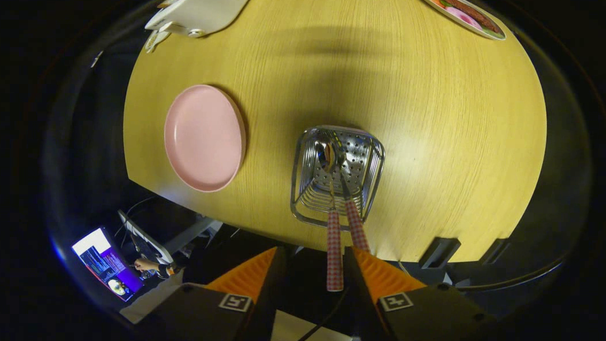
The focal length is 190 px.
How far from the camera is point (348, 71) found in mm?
210

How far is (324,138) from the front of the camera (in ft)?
0.756

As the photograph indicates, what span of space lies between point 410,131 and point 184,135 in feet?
1.240

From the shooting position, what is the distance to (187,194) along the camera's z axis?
1.200ft

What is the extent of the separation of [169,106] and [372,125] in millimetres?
399

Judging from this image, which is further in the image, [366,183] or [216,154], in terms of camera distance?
[216,154]

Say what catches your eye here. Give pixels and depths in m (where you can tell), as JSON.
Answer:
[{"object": "pink plate", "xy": [205, 137], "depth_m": 0.294}, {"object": "wire cutlery holder", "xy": [337, 174]}, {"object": "fork", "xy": [356, 226]}, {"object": "wooden table", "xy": [433, 125], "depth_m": 0.197}, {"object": "spoon", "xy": [334, 246]}, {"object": "lit screen", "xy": [106, 263]}]

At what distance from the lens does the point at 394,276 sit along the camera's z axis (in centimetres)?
8.4

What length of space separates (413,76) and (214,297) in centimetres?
30.5

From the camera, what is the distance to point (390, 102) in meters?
0.207

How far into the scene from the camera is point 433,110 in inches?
7.51

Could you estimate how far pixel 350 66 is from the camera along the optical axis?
0.207m

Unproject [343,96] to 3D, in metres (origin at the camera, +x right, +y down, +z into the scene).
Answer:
(0.051, -0.110, 0.223)

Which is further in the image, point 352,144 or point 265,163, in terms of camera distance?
point 265,163

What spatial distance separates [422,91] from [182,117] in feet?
1.282

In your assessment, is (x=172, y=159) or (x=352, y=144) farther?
(x=172, y=159)

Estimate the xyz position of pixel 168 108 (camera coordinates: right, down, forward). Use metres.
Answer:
(-0.298, -0.158, 0.311)

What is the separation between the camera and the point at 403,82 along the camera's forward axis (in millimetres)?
193
